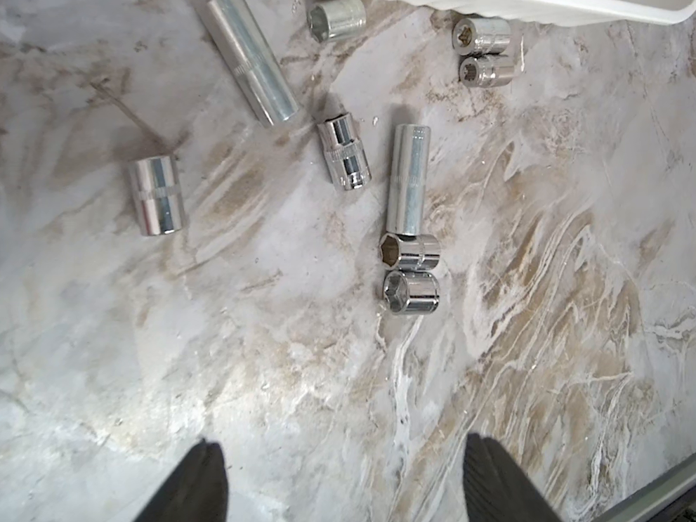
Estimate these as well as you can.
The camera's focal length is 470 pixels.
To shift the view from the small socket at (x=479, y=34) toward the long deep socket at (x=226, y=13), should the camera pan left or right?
left
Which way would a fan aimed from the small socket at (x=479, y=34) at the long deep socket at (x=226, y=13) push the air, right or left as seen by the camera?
left
